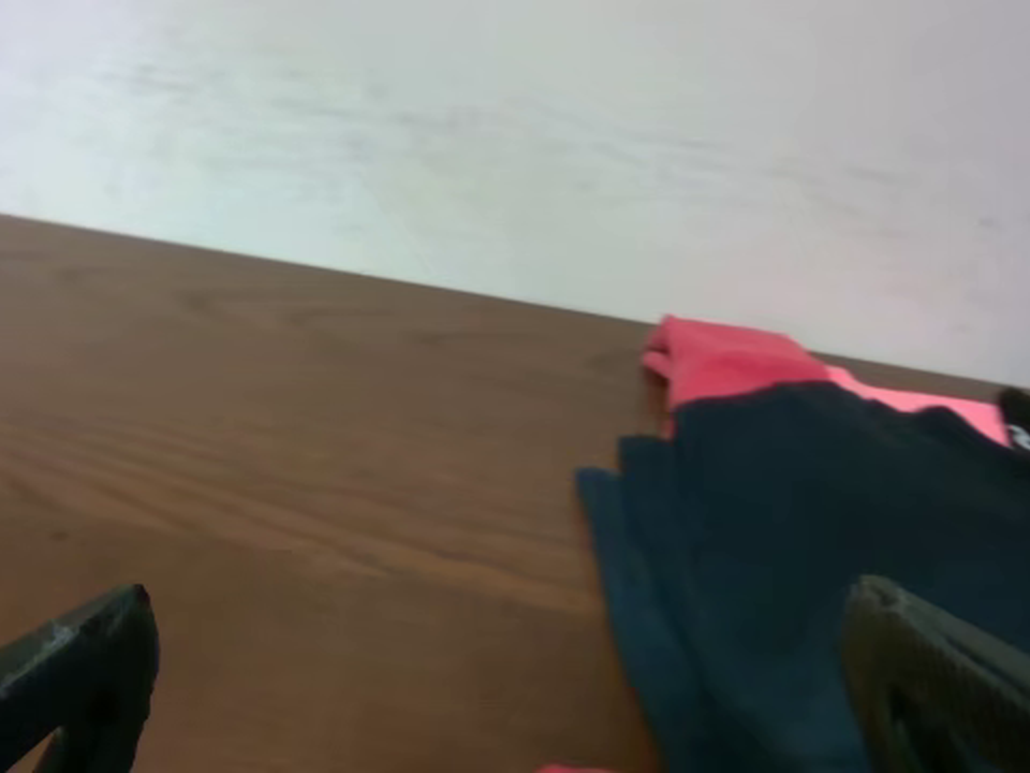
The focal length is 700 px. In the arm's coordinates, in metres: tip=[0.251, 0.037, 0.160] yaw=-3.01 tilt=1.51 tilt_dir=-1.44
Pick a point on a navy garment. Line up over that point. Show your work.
Navy garment: at (820, 540)
Where the gripper would land: below the image
Gap right in the image: about 0.166 m
Gap up in the image: about 0.189 m
Image right, in the arm's axes = (cos(yaw), sin(yaw)) = (cos(-3.01), sin(-3.01)) = (-0.991, -0.131)
Image up, in the arm's axes = (-sin(yaw), cos(yaw)) = (0.131, -0.991)
Move = gap right * image right + gap up * image up = 0.166 * (-0.991, -0.131) + 0.189 * (0.131, -0.991) = (-0.140, -0.209) m
New position = tip + move = (0.251, 0.037) + (-0.140, -0.209) = (0.111, -0.172) m
Distance to move = sqrt((-0.140)^2 + (-0.209)^2) = 0.252 m
Lined up before moving (within 0.02 m)? 0.252 >= 0.02, so no
